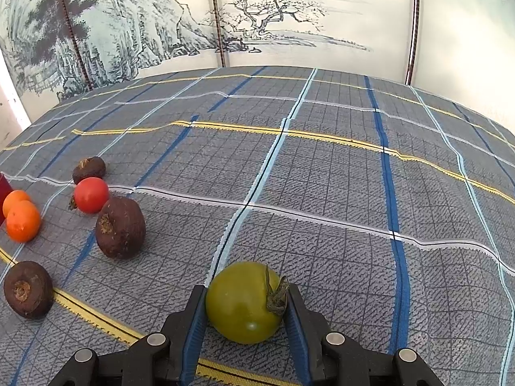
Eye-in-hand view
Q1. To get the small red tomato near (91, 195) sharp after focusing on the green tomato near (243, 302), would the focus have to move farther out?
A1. Yes.

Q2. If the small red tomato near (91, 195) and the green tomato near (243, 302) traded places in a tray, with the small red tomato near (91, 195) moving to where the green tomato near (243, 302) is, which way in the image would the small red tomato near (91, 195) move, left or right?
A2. Right.

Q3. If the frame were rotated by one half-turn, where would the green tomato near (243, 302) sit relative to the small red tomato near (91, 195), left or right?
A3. Left.

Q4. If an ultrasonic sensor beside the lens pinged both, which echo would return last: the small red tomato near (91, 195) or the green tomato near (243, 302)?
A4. The small red tomato.

